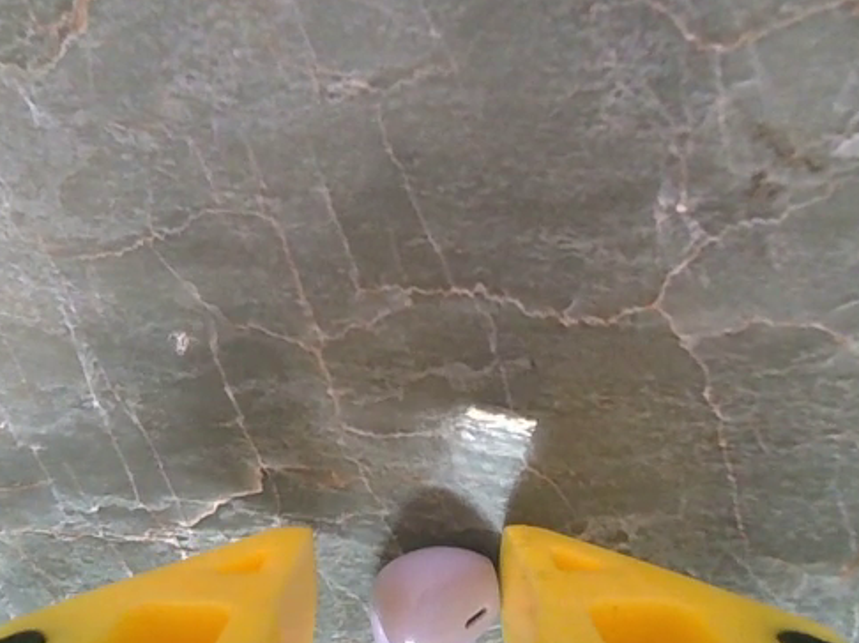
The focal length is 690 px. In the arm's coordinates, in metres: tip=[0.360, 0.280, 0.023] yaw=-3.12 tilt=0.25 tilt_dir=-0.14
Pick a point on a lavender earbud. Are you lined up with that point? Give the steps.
Lavender earbud: at (435, 601)
Going straight down, the gripper lands at: (407, 556)
Error right in the image ~ 0.005 m
Error up in the image ~ 0.000 m
Image right, in the arm's axes = (cos(yaw), sin(yaw)) = (cos(-3.12), sin(-3.12)) = (-1.000, -0.022)
Image up, in the arm's axes = (-sin(yaw), cos(yaw)) = (0.022, -1.000)
Move = error right * image right + error up * image up = 0.005 * (-1.000, -0.022) + 0.000 * (0.022, -1.000) = (-0.005, 0.000) m
New position = tip + move = (0.360, 0.280) + (-0.005, 0.000) = (0.355, 0.280) m
Length of the move = sqrt((-0.005)**2 + 0.000**2) = 0.005 m
Lined up (within 0.02 m)? 0.005 < 0.02, so yes
